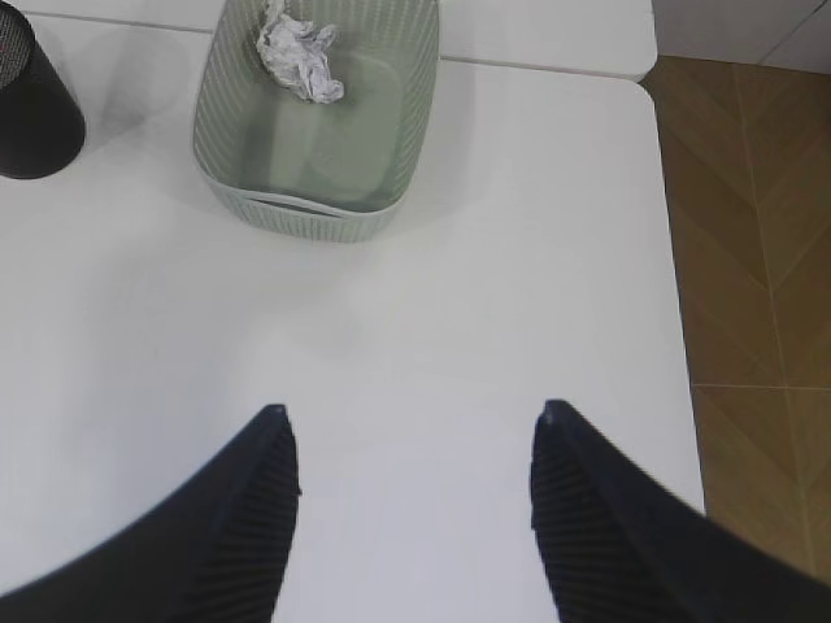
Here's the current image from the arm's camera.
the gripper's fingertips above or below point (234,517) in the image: above
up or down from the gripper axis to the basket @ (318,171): down
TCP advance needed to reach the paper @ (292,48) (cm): 42
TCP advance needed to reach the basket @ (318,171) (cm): 41
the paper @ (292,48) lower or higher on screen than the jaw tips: higher
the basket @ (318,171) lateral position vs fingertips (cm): left by 7
